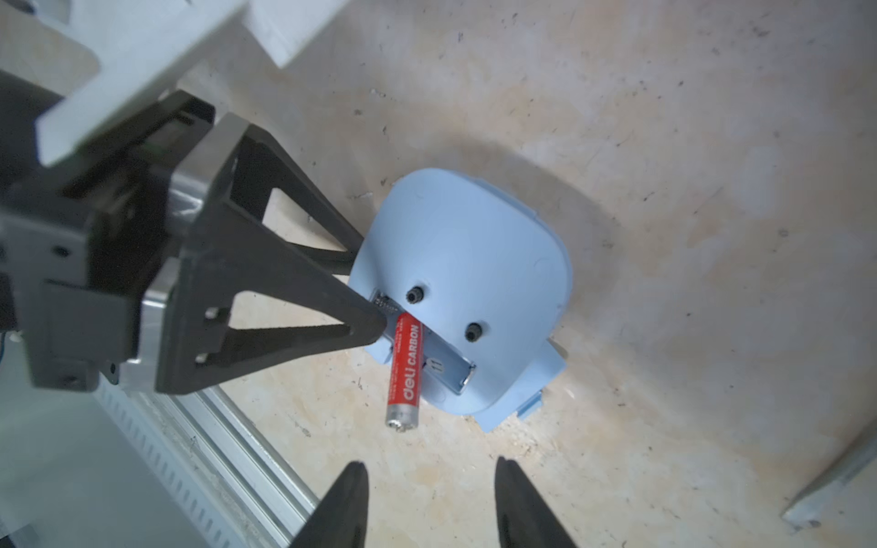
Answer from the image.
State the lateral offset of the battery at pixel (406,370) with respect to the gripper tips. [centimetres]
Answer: 1.2 cm left.
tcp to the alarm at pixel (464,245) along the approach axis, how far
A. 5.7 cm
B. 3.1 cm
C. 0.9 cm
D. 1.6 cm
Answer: A
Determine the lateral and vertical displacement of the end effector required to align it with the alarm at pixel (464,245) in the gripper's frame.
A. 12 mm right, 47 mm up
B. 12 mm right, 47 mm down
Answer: A
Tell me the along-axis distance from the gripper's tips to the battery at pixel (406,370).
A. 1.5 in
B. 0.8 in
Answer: A
